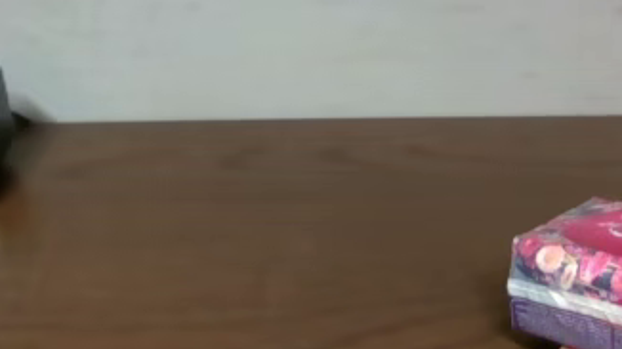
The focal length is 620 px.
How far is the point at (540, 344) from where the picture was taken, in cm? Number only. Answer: 34.5
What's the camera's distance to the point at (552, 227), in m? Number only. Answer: 0.323
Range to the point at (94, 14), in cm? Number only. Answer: 53.4
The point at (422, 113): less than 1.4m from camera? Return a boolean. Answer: True
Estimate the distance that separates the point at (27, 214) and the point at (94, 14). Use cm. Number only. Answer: 18.8
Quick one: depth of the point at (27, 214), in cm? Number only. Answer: 45.0
